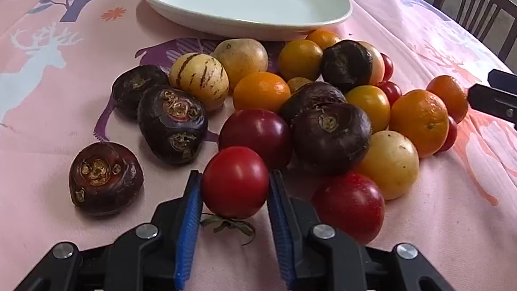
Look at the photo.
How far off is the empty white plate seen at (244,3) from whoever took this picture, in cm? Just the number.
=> 32.6
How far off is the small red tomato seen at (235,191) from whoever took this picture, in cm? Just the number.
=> 10.4
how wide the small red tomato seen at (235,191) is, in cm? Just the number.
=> 2.7
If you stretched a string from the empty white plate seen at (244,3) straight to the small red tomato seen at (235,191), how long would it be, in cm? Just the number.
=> 27.5
